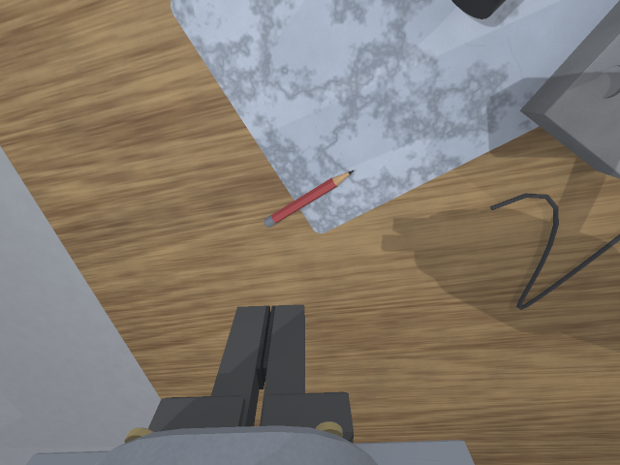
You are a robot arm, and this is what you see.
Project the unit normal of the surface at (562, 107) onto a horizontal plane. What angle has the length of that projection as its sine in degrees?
approximately 0°
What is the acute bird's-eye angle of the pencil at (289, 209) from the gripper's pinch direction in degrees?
approximately 32°
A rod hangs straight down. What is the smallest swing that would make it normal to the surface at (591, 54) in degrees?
approximately 90°
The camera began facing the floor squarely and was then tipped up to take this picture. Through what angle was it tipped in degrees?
approximately 27°
